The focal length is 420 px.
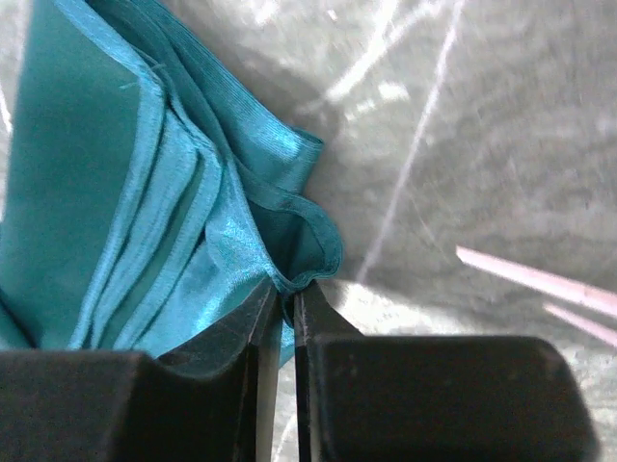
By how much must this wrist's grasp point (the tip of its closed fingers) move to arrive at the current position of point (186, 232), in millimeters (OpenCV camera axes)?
(-43, -17, 21)

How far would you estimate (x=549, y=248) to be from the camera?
123 millimetres

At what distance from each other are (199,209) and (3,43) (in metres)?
0.132

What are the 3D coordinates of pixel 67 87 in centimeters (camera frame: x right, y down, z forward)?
(-10.1, -6.0, 17.3)

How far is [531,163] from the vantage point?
4.63 inches

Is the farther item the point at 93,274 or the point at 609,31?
the point at 93,274

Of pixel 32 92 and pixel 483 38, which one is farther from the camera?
pixel 32 92

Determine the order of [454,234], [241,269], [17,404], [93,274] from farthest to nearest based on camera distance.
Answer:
[93,274]
[241,269]
[454,234]
[17,404]

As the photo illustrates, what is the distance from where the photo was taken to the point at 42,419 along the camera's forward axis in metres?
0.031

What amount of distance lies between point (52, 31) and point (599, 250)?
0.689ft

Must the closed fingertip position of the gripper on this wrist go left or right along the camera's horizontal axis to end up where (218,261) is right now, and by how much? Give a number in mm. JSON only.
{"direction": "left", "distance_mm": 29}

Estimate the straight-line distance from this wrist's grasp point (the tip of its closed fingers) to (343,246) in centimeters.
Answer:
2.3

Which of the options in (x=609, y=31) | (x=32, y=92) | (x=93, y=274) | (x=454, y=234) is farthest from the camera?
(x=93, y=274)

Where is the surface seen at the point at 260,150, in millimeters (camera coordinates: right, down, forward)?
(-17, -28, 147)

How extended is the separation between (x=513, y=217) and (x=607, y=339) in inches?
1.83

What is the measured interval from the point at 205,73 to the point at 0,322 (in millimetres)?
208

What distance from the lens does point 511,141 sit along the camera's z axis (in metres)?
0.118

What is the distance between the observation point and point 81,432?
0.030 meters

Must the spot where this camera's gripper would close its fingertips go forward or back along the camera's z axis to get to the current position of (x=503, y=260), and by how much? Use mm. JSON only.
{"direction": "back", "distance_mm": 19}

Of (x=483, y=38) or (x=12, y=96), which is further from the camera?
(x=12, y=96)

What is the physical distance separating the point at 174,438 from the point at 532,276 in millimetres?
119

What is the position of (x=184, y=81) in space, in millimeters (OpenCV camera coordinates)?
(-45, -54, 151)

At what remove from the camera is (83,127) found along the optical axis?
0.581ft

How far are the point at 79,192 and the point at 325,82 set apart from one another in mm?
127

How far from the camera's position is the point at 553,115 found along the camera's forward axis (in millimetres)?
112

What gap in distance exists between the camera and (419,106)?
0.411ft

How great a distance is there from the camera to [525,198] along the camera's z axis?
0.121 metres
